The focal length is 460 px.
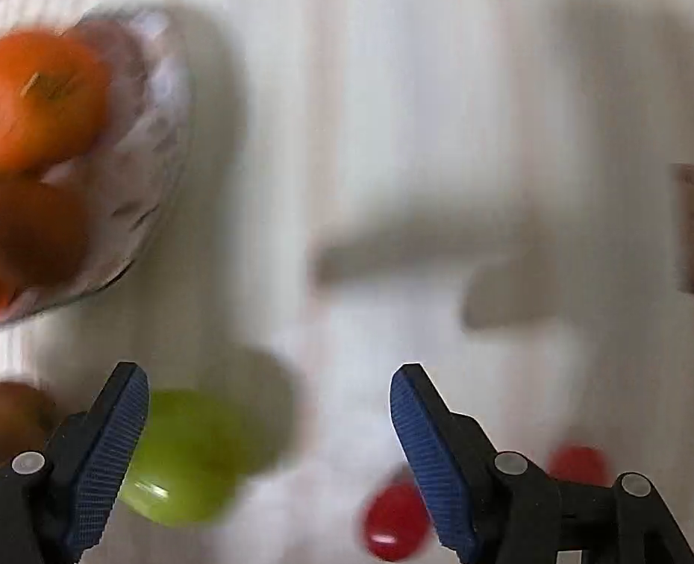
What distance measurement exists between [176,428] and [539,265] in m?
0.136

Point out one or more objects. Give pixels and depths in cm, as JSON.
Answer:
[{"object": "green fruit", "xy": [186, 453], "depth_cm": 14.3}, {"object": "tomato", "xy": [392, 518], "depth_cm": 13.8}, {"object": "tray", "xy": [151, 163], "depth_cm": 17.7}]

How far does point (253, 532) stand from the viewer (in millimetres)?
171

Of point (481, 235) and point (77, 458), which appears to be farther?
point (481, 235)

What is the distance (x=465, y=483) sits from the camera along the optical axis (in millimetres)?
75

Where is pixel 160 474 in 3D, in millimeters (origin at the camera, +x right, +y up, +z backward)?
(-61, -67, -139)

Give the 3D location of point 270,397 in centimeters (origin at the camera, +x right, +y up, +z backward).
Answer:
(-2.8, -4.4, -17.2)

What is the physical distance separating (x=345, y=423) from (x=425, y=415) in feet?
0.247

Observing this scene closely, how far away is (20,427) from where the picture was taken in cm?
14.9

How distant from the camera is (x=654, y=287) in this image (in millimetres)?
137

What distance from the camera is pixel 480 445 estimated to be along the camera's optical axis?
86mm

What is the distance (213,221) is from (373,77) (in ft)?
0.284

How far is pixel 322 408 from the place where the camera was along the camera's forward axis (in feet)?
0.545

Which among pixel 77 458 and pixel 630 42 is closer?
pixel 77 458

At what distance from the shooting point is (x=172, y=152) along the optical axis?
166 millimetres

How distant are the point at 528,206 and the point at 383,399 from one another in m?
0.084

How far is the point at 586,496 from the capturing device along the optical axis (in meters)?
0.074
